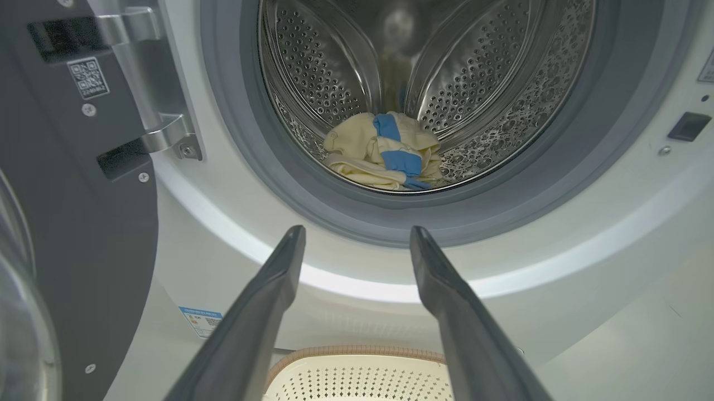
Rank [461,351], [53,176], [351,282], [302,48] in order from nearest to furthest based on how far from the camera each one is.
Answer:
[461,351] → [53,176] → [351,282] → [302,48]

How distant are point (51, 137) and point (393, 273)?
0.313 m

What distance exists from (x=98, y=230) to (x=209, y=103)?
113mm

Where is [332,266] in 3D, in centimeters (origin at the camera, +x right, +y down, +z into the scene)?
(-2.7, 8.8, 33.1)

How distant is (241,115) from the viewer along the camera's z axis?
214 mm

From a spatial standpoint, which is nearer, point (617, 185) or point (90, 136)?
point (90, 136)

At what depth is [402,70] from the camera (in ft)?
1.764

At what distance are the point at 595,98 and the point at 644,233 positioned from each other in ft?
0.451

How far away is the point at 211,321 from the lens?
16.56 inches

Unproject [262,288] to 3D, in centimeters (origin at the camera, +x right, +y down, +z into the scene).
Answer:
(-2.7, 2.7, 7.9)

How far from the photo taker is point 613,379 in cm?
48.0

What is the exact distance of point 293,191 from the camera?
0.262 meters

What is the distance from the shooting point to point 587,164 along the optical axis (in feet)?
0.709

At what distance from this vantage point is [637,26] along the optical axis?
0.165 meters

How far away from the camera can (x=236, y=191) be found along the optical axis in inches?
10.44

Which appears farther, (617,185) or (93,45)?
(617,185)

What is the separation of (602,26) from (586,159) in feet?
0.330

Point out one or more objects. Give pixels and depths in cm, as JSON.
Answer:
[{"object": "steel drum", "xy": [501, 89], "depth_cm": 52.5}]
